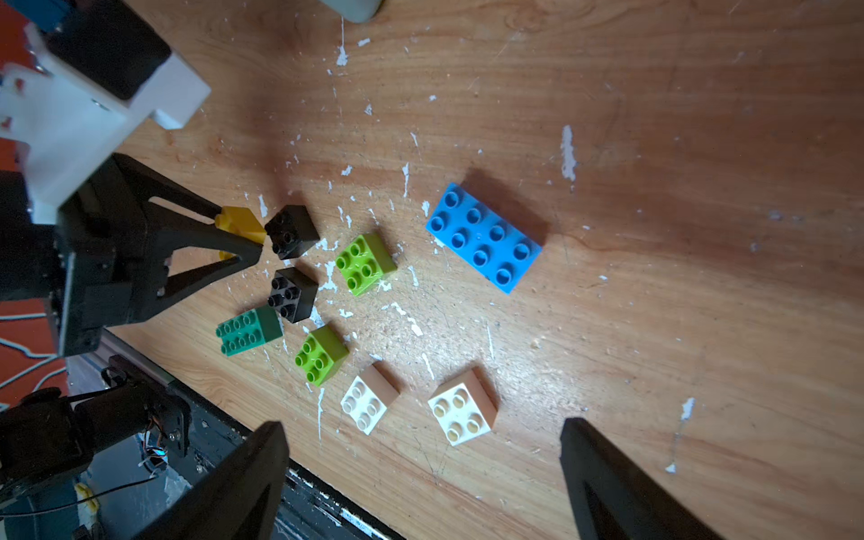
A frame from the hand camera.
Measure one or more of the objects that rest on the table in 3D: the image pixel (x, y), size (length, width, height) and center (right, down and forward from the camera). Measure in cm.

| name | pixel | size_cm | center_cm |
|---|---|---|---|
| white toy brick | [461, 406] | [3.4, 3.3, 2.3] | [2.1, 8.4, 20.5] |
| lime green toy brick | [366, 259] | [3.3, 3.1, 2.4] | [-4.8, -0.4, 22.2] |
| white toy brick | [369, 396] | [3.2, 3.1, 2.3] | [-4.7, 9.2, 23.7] |
| lime green toy brick | [322, 353] | [3.4, 3.3, 2.4] | [-9.1, 6.7, 25.3] |

